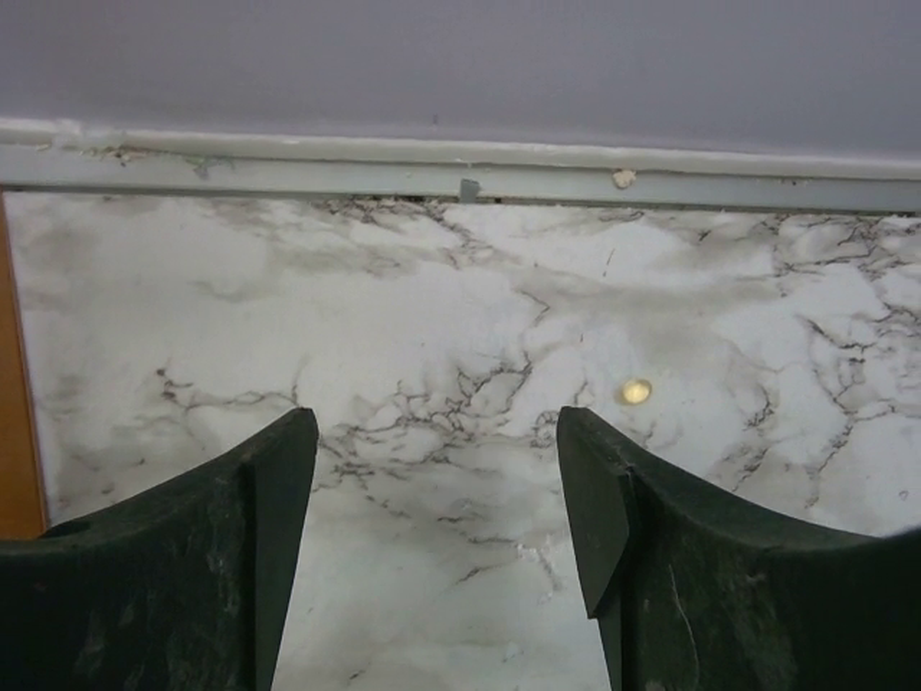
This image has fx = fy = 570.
How far sideways must you move the gripper to be aligned with the single yellow pill at x=635, y=390, in cm? Right: 7.8 centimeters.
How far does the TCP still need to travel forward to reach the level of the single yellow pill at x=635, y=390, in cm? 5.3 centimeters.
